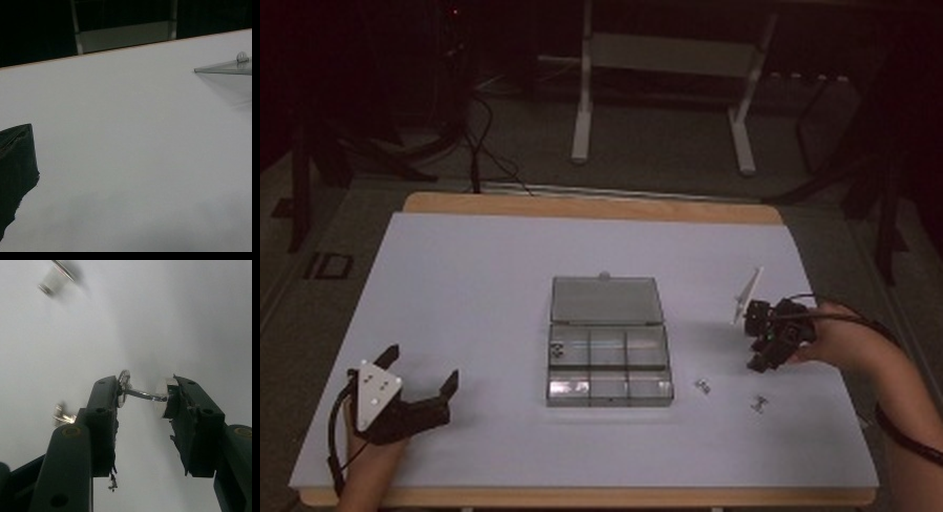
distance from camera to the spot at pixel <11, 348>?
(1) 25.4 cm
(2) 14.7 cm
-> 2
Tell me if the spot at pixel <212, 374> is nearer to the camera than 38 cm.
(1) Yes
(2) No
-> 1
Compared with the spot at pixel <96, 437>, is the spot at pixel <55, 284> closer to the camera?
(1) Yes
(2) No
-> 2
